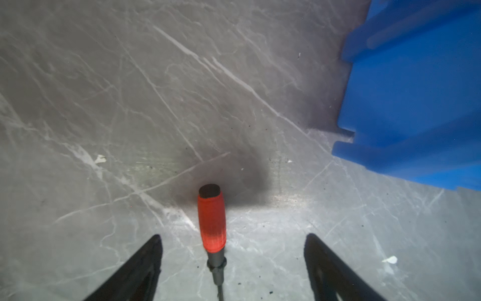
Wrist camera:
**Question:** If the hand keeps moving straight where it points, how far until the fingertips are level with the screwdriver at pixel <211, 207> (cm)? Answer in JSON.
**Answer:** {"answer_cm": 2.3}

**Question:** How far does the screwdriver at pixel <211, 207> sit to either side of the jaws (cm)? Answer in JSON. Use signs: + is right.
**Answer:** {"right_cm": -1.6}

